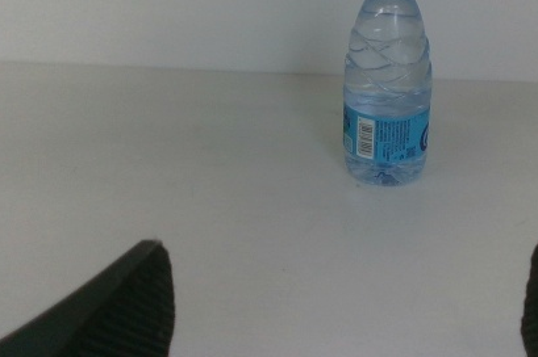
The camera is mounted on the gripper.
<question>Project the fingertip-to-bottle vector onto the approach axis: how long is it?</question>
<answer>0.296 m.</answer>
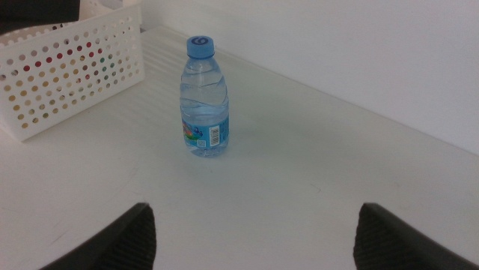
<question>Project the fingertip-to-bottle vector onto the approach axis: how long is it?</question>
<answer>0.302 m.</answer>
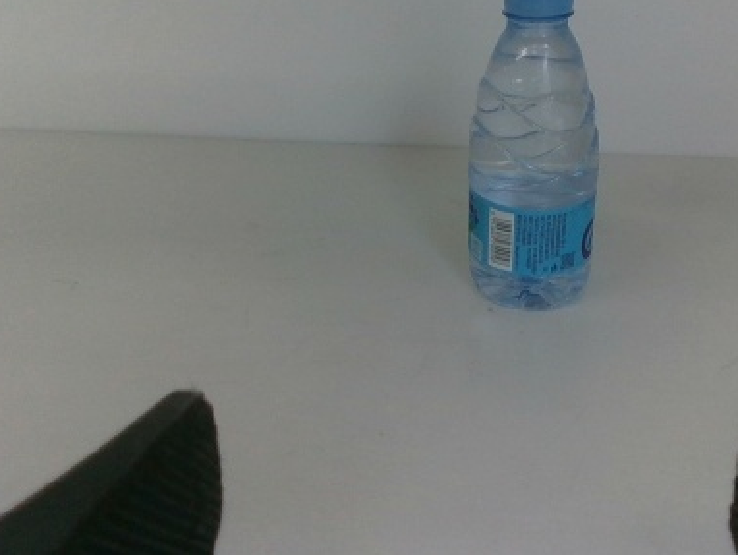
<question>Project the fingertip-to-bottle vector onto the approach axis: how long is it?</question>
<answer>0.297 m.</answer>
